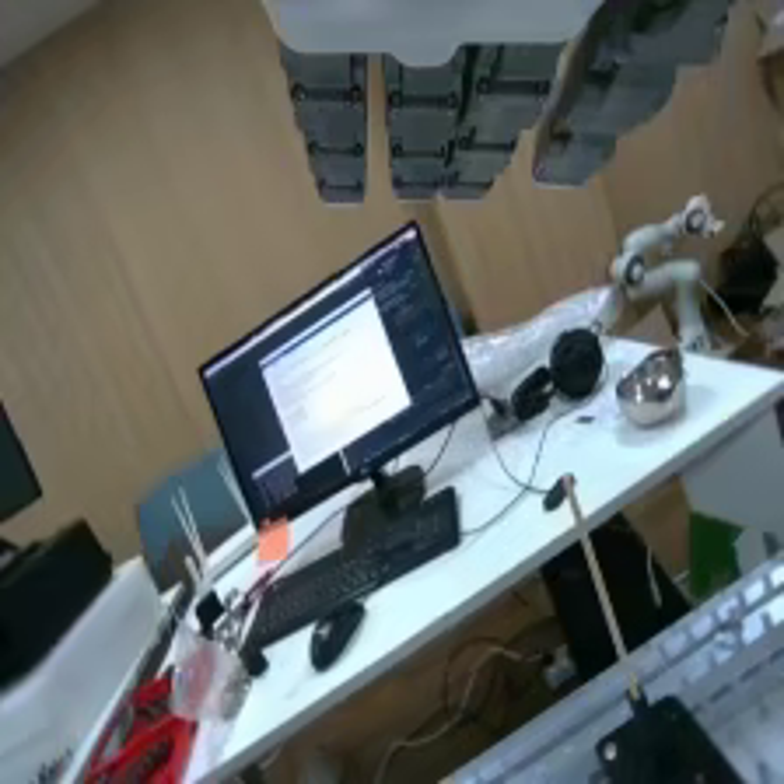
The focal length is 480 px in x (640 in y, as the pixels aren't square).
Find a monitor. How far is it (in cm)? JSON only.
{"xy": [369, 362], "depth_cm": 103.8}
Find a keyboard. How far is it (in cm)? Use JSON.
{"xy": [421, 533], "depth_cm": 88.2}
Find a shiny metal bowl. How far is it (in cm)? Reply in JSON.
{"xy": [652, 393], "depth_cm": 78.3}
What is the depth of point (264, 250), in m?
2.750
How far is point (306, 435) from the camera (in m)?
1.062
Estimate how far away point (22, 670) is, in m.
0.933
